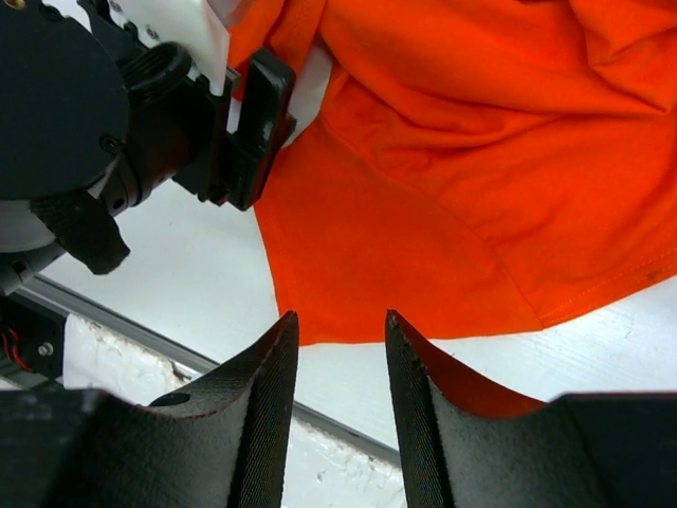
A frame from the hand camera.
Is the orange shirt near (465, 191) at a shallower depth than the point at (28, 354)?
a) No
b) Yes
b
Is the point at (345, 474) at a shallower depth than the point at (481, 176)?
a) Yes
b) No
b
Is the point at (658, 246) at a shallower depth than the point at (207, 234)?
a) No
b) Yes
b
